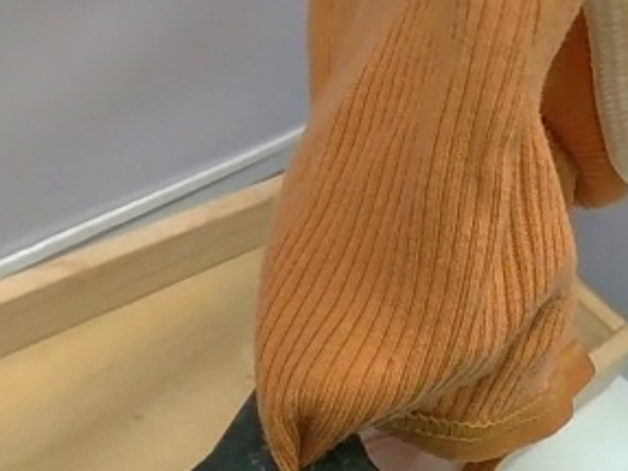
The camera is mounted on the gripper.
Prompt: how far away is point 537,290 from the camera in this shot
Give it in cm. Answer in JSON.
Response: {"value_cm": 11.7}

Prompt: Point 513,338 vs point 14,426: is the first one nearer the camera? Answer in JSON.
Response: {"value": true}

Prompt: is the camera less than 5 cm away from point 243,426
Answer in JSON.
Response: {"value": false}

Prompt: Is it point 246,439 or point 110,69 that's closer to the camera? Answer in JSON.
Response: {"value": "point 246,439"}

